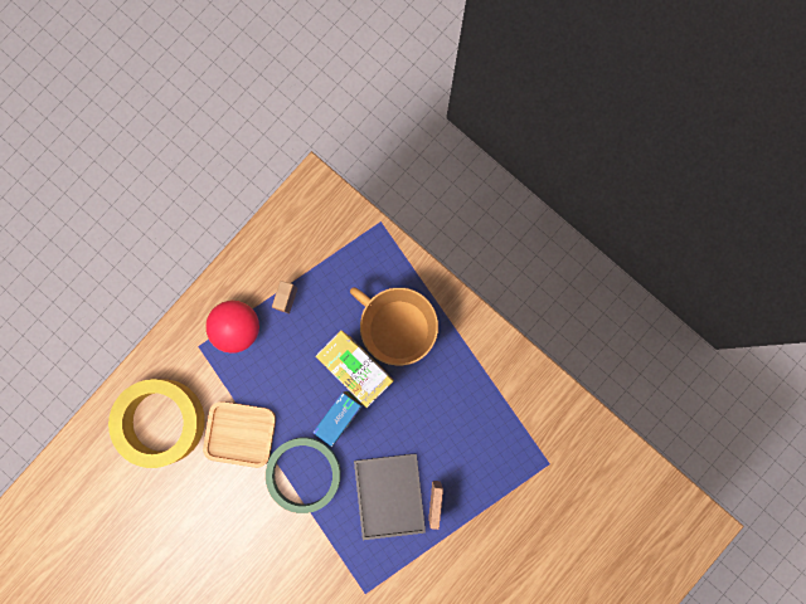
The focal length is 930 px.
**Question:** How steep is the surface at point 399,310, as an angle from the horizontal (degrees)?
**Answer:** 0

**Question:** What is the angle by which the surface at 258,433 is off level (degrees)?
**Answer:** 0

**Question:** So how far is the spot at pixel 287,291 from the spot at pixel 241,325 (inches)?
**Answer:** 2.8

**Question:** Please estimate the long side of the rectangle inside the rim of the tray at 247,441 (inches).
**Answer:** 2.9

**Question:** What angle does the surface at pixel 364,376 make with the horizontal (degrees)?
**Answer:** 0

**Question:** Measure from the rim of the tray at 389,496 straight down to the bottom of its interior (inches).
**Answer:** 0.3

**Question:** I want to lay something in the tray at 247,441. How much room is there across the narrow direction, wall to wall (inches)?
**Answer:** 2.6

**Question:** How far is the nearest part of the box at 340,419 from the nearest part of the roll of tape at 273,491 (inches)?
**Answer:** 0.5

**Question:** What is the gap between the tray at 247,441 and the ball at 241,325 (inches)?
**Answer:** 2.5

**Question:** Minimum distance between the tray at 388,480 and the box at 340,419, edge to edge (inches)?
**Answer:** 1.3

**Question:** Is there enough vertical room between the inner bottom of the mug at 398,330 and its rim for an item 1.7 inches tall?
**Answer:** Yep

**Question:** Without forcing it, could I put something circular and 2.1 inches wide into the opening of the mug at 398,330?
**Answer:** Yep

